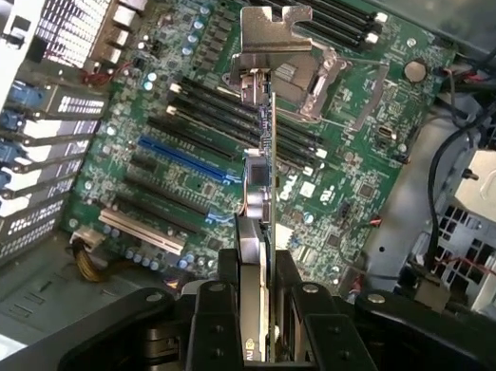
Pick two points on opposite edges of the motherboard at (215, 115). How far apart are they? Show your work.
Actual span ≈ 28.6 cm
Edge pixels: (117, 73), (390, 192)
Span in the image = √((390 - 117)² + (192 - 73)²) = 298 px
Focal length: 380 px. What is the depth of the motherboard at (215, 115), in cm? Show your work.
Depth = focal length × actual span / span in the image = 380 × 28.6 / 298 = 36.5 cm
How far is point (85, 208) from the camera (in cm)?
37.1
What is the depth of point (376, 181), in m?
0.36
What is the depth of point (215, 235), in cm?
36.7
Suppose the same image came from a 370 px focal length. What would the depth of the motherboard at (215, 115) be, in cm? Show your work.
Depth = focal length × actual span / span in the image = 370 × 28.6 / 298 = 35.5 cm
